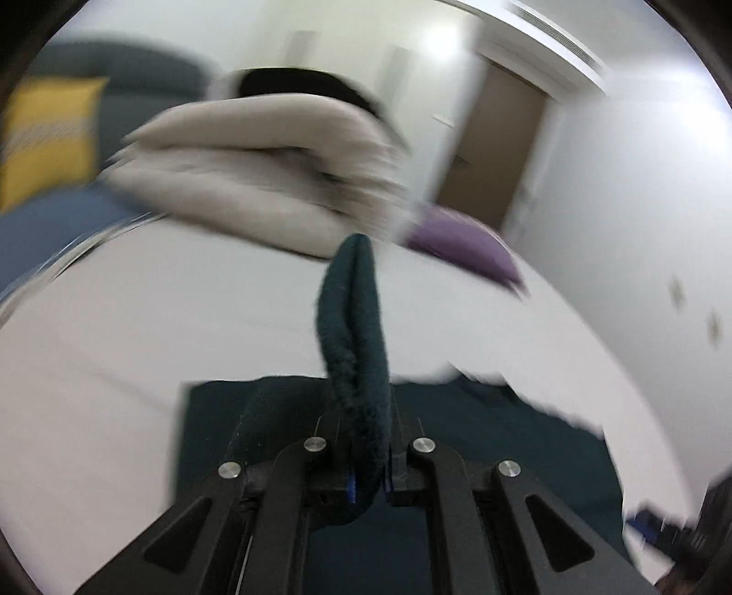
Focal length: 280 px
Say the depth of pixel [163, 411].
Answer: Roughly 21.8 cm.
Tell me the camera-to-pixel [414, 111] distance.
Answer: 194.2 cm or so.
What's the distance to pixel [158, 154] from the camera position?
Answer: 51.1 cm.
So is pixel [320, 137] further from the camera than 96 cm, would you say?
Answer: No.
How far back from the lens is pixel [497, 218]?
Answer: It's 259.4 cm away.
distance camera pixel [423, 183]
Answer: 249.0 cm, roughly.
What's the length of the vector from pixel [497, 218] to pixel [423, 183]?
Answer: Close to 85.3 cm.
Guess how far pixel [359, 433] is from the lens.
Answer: That's 7.7 cm.
